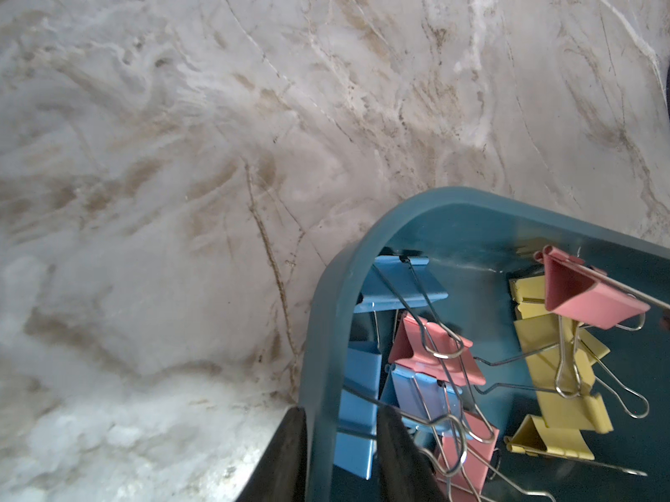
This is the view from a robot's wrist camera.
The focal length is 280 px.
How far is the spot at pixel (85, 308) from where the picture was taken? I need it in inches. Roughly 4.4 inches.
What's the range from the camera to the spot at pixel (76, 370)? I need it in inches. Roughly 4.4 inches.
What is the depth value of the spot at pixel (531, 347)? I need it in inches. Roughly 6.7 inches.
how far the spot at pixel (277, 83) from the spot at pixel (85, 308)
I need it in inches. Roughly 4.8 inches.
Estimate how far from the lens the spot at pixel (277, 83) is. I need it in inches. Roughly 5.6 inches.
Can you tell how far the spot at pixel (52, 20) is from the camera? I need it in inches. Roughly 4.4 inches.
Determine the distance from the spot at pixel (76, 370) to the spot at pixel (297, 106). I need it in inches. Roughly 5.5 inches.
